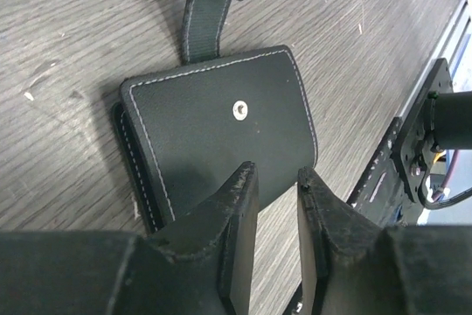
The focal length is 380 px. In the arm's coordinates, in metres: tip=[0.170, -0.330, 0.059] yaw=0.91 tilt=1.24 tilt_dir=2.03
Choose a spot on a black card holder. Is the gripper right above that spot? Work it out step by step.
Black card holder: pixel (211, 115)
Going straight down, the gripper lands at: (200, 173)
Gap right in the image ≈ -0.009 m, ignoring height (the point only appears right of the landing spot because of the viewpoint)
Gap up in the image ≈ 0.025 m
Image right, in the arm's axes = (cos(yaw), sin(yaw)) = (cos(0.91), sin(0.91)) = (0.614, 0.790)
Image up, in the arm's axes = (-sin(yaw), cos(yaw)) = (-0.790, 0.614)
Move = gap right × image right + gap up × image up = -0.009 × (0.614, 0.790) + 0.025 × (-0.790, 0.614) = (-0.025, 0.008) m
Goal = tip + move = (0.170, -0.330) + (-0.025, 0.008) = (0.145, -0.322) m
Distance to move = √((-0.025)² + 0.008²) = 0.026 m
Lined up (within 0.02 m)? 0.026 ≥ 0.02, so no
